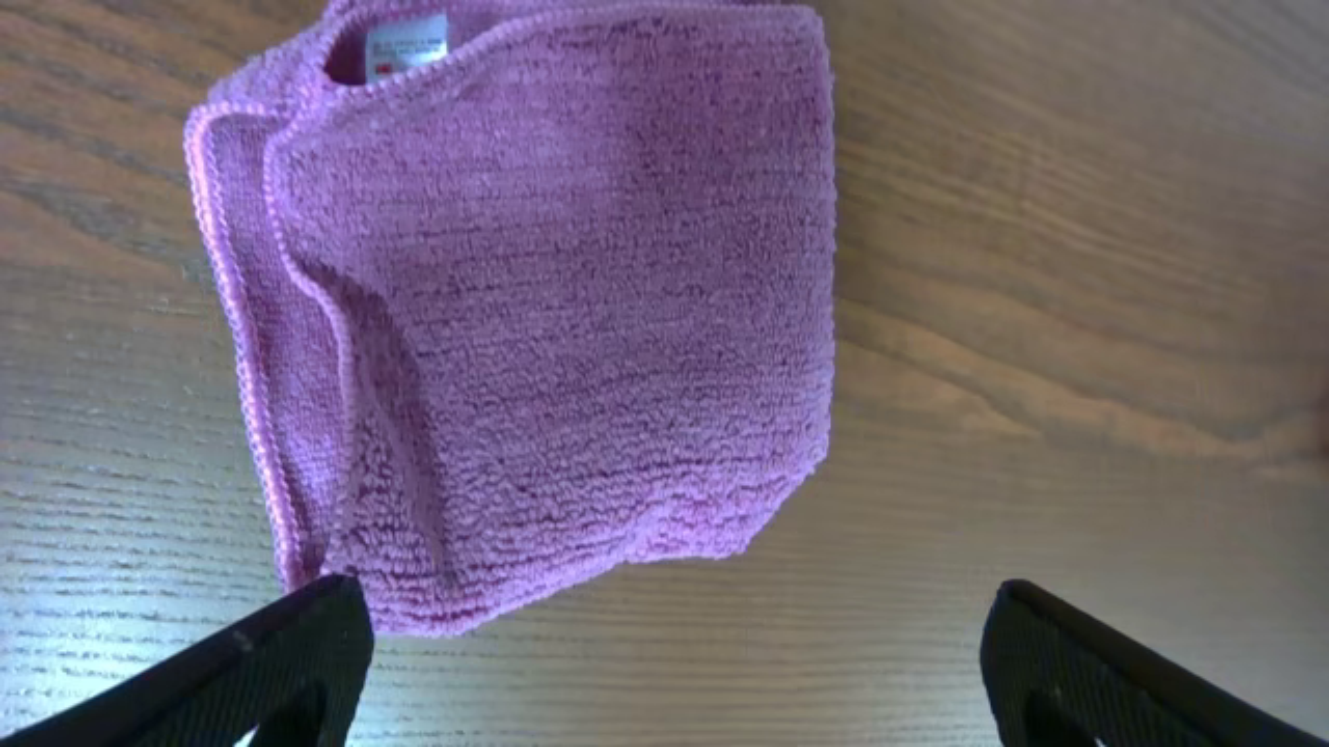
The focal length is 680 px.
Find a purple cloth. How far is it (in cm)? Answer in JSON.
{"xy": [553, 312], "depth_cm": 16.1}
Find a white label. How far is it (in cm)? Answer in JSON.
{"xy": [408, 38], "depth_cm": 14.8}
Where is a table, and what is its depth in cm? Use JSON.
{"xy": [1080, 247], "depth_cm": 27.0}
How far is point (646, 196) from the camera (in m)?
0.176
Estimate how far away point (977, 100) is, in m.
0.248
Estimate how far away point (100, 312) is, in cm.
15.5
